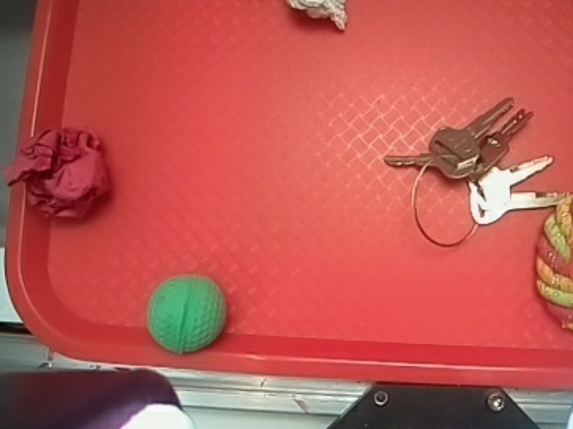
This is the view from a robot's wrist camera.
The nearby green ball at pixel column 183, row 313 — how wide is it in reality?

About 40 millimeters.

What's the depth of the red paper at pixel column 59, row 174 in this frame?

About 272 millimeters.

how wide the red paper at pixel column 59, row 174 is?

About 45 millimeters.

